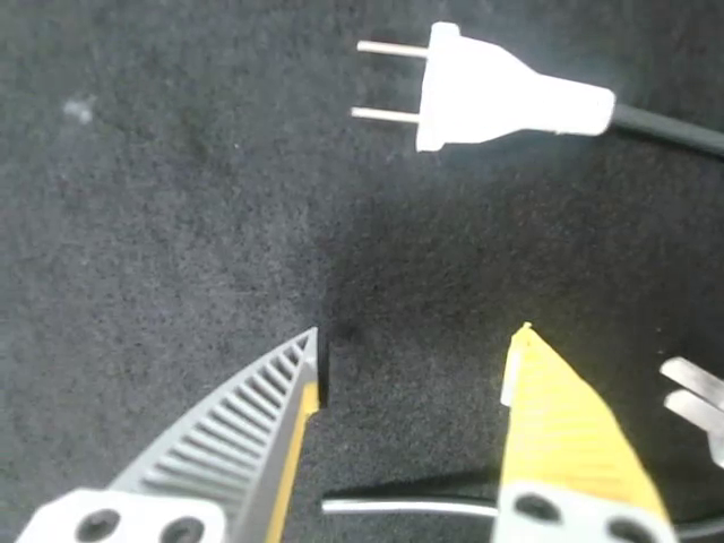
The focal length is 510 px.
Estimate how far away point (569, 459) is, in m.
0.083
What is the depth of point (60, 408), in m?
0.139
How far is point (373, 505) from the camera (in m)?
0.139
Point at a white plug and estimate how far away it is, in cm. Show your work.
Location: (481, 95)
Opposite edges: (477, 39), (487, 140)
Span in the image = √((487 − 477)² + (140 − 39)²) = 101 px
True span ≈ 1.9 cm
Depth = focal length × true span / span in the image = 510 × 1.9 / 101 = 9.6 cm
